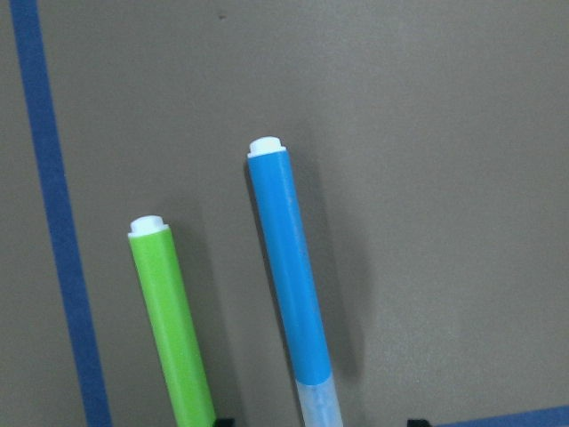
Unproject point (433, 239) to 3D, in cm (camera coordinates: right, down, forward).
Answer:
(6.3, 1.2, 17.4)

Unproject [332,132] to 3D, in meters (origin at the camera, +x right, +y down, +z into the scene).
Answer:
(0.019, -0.033, 0.168)

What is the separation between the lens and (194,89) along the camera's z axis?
0.537ft

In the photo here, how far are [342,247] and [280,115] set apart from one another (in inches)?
2.38

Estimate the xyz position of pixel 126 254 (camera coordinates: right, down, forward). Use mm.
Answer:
(-64, 17, 167)

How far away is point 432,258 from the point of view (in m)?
0.174

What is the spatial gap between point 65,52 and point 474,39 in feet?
0.539

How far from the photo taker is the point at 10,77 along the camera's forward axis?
159 millimetres

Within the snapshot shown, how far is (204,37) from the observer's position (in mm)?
162

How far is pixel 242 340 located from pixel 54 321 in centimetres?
7.7

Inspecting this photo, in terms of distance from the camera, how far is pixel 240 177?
6.59 inches

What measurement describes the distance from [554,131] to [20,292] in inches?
9.11

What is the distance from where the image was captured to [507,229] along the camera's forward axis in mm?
175

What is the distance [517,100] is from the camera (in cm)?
17.1

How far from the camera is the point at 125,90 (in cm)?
16.2

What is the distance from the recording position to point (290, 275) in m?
0.157

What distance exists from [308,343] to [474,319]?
0.246 ft
